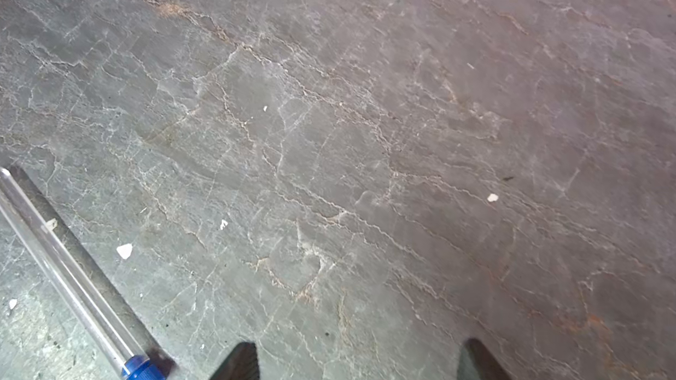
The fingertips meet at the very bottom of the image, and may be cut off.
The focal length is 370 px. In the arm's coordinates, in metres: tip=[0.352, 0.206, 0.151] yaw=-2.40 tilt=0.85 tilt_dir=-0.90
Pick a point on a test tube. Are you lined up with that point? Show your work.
Test tube: pixel (117, 343)
Spot straight below the gripper: (339, 343)
Gap right in the picture: about -0.128 m
Gap up in the picture: about -0.001 m
Picture right, in the arm's axes = (cos(yaw), sin(yaw)) = (cos(-2.40), sin(-2.40)) = (-0.737, -0.675)
Picture up, in the arm's axes = (-sin(yaw), cos(yaw)) = (0.675, -0.737)
Move = gap right * picture right + gap up * picture up = -0.128 * (-0.737, -0.675) + (-0.001) * (0.675, -0.737) = (0.094, 0.087) m
New position = tip + move = (0.352, 0.206) + (0.094, 0.087) = (0.446, 0.293) m
Distance to move = sqrt(0.094^2 + 0.087^2) = 0.128 m
Lined up (within 0.02 m)? 0.128 >= 0.02, so no
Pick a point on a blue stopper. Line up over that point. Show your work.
Blue stopper: pixel (143, 375)
Spot straight below the gripper: (339, 343)
Gap right in the picture: about -0.105 m
Gap up in the picture: about -0.015 m
Picture right, in the arm's axes = (cos(yaw), sin(yaw)) = (cos(-2.40), sin(-2.40)) = (-0.737, -0.675)
Picture up, in the arm's axes = (-sin(yaw), cos(yaw)) = (0.675, -0.737)
Move = gap right * picture right + gap up * picture up = -0.105 * (-0.737, -0.675) + (-0.015) * (0.675, -0.737) = (0.067, 0.082) m
New position = tip + move = (0.352, 0.206) + (0.067, 0.082) = (0.419, 0.288) m
Distance to move = sqrt(0.067^2 + 0.082^2) = 0.106 m
Lined up to begin with (within 0.02 m)? 0.106 >= 0.02, so no
